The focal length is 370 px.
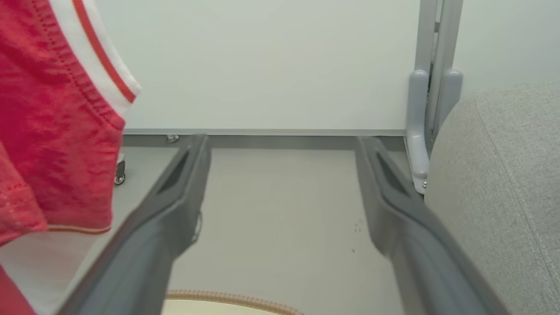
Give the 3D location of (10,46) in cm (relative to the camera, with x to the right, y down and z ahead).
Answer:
(-10.2, -4.2, 12.9)

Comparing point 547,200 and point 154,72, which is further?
point 154,72

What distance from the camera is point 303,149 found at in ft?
3.250

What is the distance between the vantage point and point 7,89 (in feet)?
0.447

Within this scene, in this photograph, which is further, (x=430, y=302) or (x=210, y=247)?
(x=210, y=247)

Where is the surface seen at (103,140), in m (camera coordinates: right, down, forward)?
(-0.079, -0.008, 0.160)

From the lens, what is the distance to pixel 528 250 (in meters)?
0.326

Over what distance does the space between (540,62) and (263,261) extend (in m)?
0.684

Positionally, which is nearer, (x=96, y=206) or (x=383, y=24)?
(x=96, y=206)

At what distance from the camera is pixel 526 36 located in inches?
27.61

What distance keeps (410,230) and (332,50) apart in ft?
2.489

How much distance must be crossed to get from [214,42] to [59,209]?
2.379 ft

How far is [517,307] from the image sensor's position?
1.016 ft

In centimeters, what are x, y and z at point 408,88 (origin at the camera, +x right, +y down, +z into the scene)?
(28.9, -15.6, 81.5)

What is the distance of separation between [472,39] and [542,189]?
0.480m

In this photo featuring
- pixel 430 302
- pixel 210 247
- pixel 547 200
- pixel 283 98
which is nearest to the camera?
pixel 430 302

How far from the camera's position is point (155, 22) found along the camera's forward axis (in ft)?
2.672

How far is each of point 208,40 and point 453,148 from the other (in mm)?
574

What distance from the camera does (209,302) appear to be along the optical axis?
51.6 cm

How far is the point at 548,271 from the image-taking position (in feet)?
0.995

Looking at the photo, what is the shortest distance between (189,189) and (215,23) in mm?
778

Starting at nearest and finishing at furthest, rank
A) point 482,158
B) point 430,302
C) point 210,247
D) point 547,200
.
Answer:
point 430,302, point 547,200, point 482,158, point 210,247

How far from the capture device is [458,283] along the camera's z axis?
6.7 centimetres
